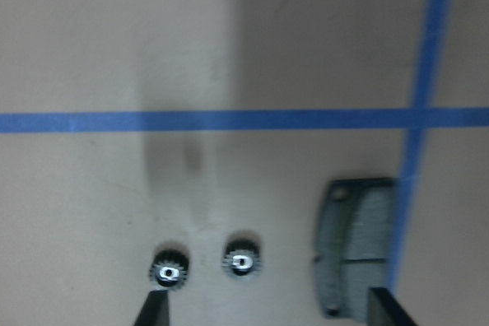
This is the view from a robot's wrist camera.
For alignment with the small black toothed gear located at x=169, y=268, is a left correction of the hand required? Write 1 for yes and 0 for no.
1

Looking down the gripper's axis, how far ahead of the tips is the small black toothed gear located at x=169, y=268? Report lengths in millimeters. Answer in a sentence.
The axial distance from the jaws to the small black toothed gear located at x=169, y=268 is 57 mm.

